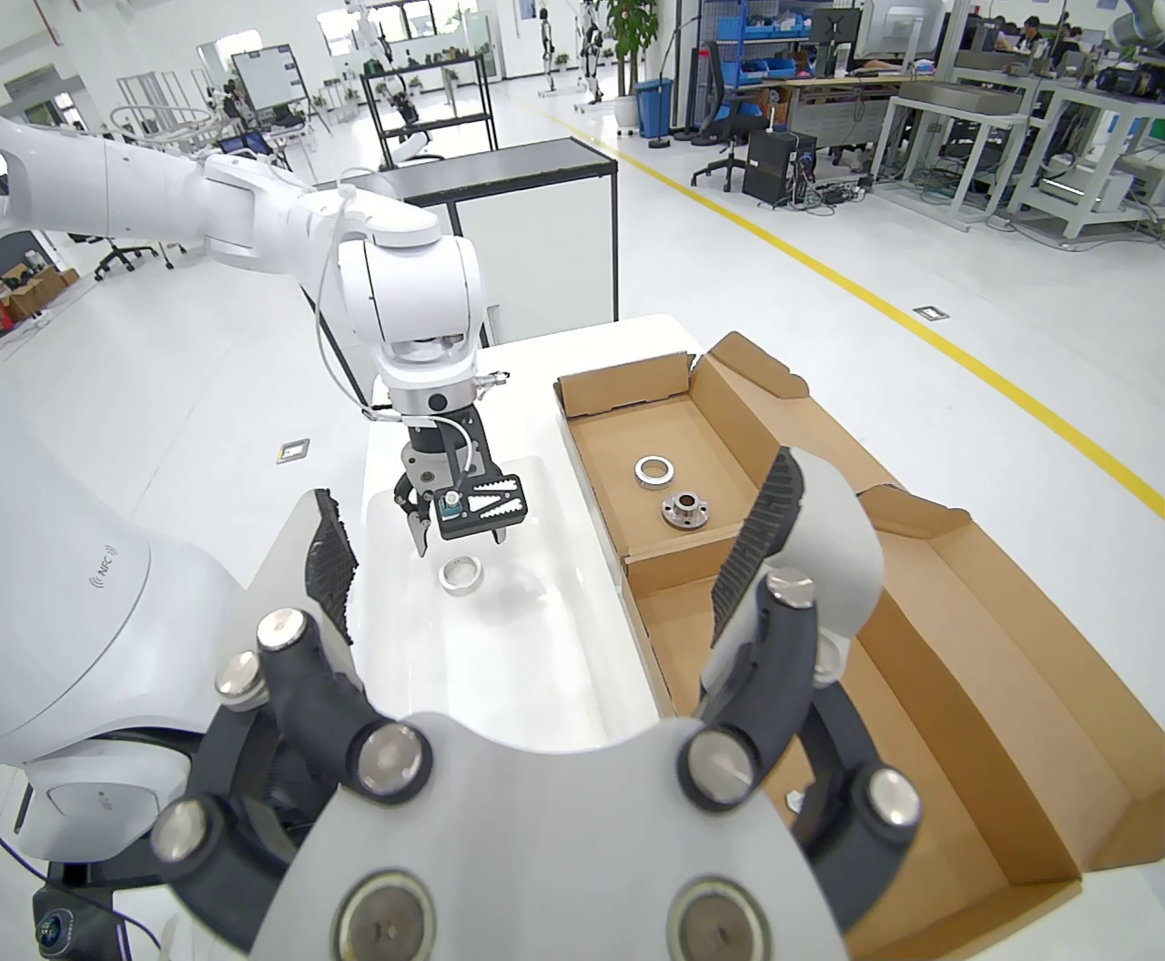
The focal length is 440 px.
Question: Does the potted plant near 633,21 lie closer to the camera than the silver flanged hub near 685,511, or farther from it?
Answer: Farther

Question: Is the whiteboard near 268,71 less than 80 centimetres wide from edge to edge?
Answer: Yes

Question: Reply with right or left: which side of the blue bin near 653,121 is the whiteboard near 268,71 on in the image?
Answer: Left

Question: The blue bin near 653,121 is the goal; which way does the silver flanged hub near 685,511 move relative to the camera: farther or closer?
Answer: Farther

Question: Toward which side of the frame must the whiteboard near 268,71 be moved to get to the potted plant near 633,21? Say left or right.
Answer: Right

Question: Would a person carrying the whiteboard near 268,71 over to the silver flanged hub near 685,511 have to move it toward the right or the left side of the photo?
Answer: Right

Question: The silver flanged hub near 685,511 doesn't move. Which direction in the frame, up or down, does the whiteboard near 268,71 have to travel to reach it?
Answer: Down

